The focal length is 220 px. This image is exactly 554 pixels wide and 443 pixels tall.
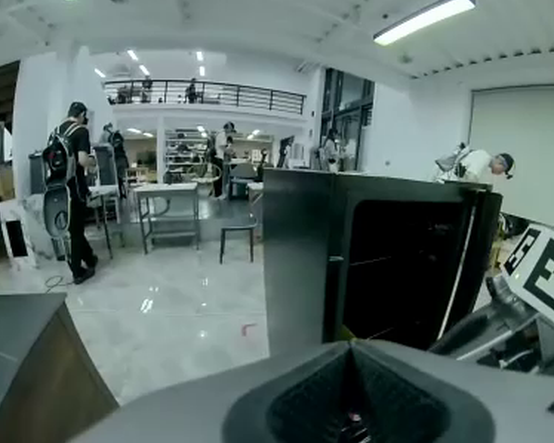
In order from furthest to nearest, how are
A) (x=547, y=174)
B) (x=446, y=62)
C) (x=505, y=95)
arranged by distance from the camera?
(x=446, y=62), (x=505, y=95), (x=547, y=174)

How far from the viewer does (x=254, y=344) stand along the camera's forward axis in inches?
51.75

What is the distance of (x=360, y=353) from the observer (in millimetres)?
88

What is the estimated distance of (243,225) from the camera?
2.52 metres

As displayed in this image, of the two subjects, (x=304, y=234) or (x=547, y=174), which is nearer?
(x=304, y=234)

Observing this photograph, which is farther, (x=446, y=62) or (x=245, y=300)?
(x=446, y=62)

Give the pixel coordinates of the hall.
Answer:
(70, 184)

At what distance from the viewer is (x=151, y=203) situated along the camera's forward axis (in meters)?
2.98

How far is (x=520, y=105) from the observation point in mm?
1613

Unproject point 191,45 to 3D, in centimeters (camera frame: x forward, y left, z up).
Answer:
(288.0, 138.9, 250.8)

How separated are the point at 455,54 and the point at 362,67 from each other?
57.28 inches

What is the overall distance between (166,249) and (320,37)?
3.50 metres

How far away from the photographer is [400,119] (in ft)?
11.76

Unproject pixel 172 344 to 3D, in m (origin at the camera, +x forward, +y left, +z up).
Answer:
(1.331, 0.695, -0.750)

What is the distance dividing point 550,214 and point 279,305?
3.37 m

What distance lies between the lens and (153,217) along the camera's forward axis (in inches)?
114.35

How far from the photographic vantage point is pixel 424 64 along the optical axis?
2.60m

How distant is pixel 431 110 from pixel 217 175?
3968mm
